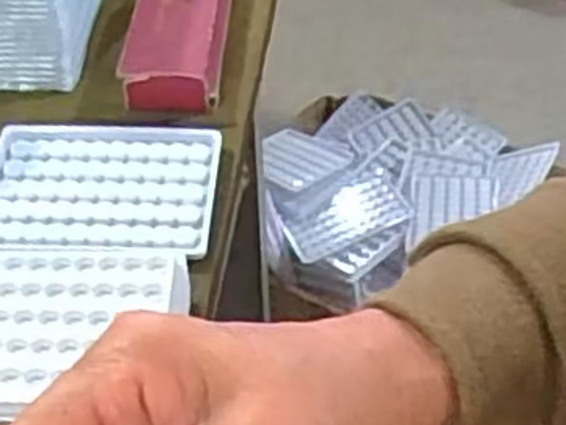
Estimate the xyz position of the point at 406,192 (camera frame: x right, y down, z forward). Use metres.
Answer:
(0.134, -0.021, 1.056)

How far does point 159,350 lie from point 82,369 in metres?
0.02

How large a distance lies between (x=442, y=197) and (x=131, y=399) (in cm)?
84.1

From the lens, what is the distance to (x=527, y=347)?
0.926ft

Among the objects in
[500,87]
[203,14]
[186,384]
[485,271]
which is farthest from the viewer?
[500,87]

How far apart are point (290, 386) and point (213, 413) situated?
20mm

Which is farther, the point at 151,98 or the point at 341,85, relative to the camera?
the point at 341,85

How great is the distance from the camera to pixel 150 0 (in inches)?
24.18

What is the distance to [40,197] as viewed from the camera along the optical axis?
0.53m

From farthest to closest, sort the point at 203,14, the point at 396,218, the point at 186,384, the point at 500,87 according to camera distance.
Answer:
the point at 500,87 → the point at 396,218 → the point at 203,14 → the point at 186,384

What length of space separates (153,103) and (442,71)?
1.20 metres

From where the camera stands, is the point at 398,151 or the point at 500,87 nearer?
the point at 398,151

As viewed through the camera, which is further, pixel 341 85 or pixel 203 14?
pixel 341 85

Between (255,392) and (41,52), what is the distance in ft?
1.30

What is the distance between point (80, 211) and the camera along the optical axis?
0.52m

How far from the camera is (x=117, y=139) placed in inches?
21.88

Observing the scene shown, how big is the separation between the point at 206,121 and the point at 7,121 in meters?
0.12

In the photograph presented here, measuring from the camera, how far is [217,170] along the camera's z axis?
1.797 feet

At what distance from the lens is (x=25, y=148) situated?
0.55 m

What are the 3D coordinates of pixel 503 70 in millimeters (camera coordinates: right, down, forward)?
(384, -248, 1685)

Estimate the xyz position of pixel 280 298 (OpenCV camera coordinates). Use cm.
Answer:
(-0.3, 9.0, 102.1)

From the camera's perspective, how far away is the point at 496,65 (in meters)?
1.69

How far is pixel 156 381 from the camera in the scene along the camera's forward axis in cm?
24.0
